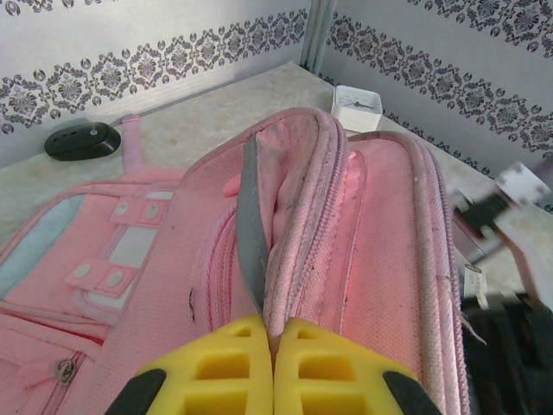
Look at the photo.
Q: Can you measure the spot at [378, 342] to the spot at [19, 189]? I need it in cm. No need to be exact. Just the number.
A: 48
Q: How far is the spot at [37, 204] to the spot at [47, 66]? I need it in cm. No need to be exact. Just the number.
A: 18
Q: Say the depth of the spot at [38, 28]. I need it in cm. No need to be exact. Just the number.
A: 40
